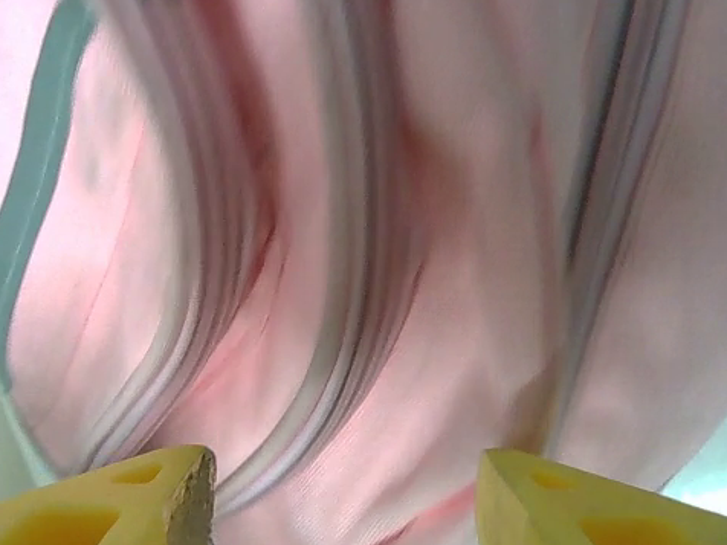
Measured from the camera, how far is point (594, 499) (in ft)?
0.247

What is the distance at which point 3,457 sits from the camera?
2.495ft

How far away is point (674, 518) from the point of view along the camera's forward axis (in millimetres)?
71

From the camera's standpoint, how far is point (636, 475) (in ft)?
0.484

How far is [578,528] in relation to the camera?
69 millimetres

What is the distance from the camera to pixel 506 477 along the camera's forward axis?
0.081m

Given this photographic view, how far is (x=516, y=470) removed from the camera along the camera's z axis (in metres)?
0.083

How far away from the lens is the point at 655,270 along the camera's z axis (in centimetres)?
12.8
